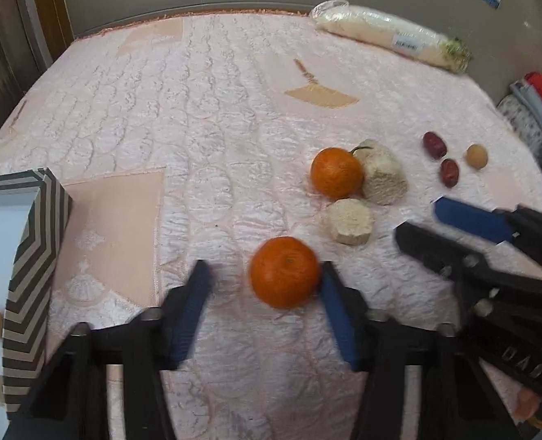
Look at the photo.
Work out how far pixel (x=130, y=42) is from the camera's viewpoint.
280 millimetres
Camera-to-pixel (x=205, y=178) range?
157 millimetres
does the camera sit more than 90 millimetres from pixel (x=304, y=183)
Yes
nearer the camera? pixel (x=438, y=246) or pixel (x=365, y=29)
Pixel (x=438, y=246)
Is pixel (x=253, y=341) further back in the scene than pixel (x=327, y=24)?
No
